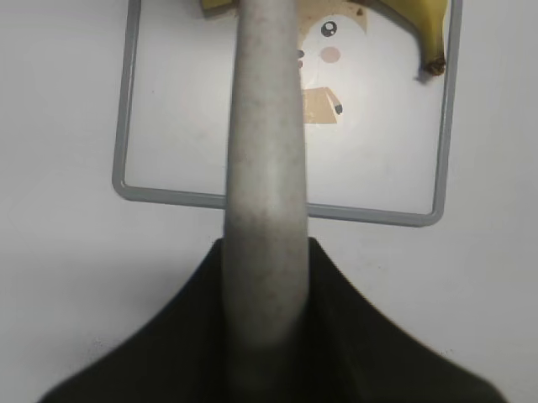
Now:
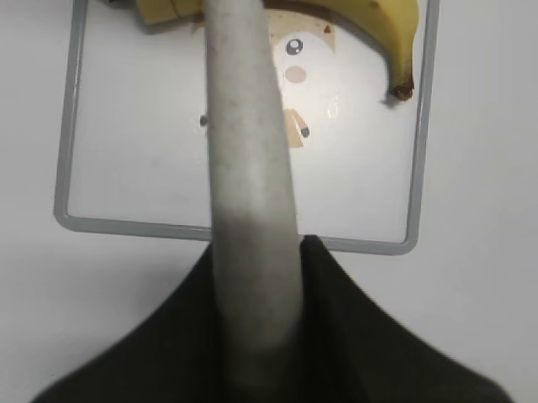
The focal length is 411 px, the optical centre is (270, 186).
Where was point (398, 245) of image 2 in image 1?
[424, 216]
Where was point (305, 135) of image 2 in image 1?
[339, 111]
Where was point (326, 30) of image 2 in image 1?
[359, 13]
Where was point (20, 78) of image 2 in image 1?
[81, 60]
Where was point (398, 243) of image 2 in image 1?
[424, 214]
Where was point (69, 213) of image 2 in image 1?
[125, 182]
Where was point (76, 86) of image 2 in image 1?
[130, 66]
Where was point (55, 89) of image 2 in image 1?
[111, 70]
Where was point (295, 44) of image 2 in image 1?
[330, 26]
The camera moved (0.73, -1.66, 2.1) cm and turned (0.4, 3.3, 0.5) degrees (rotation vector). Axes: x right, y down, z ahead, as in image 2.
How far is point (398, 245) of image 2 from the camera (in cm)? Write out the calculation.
Same point in image 1: (424, 216)
Lens distortion: small
Without the rotation = (424, 216) rotated by (-0.4, -3.3, -0.5) degrees = (398, 217)
Disparity in y = 217 - 245 = -28 px
Pixels from centre = 217 - 186 = 31 px
Depth = (focal length · move down - pixels from centre · move ahead) / disparity = (411 · (-1.66) - 31 · 2.1) / (-28) = (-682.26 - 65.1) / (-28) = -747.36 / (-28) = 26.7 cm
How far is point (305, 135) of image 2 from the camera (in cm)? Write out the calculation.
Same point in image 1: (339, 111)
Lens distortion: small
Without the rotation = (339, 111) rotated by (-0.4, -3.3, -0.5) degrees = (314, 114)
Disparity in y = 114 - 135 = -21 px
Pixels from centre = 114 - 186 = -72 px
Depth = (focal length · move down - pixels from centre · move ahead) / disparity = (411 · (-1.66) - (-72) · 2.1) / (-21) = (-682.26 - (-151.2)) / (-21) = -531.06 / (-21) = 25.3 cm
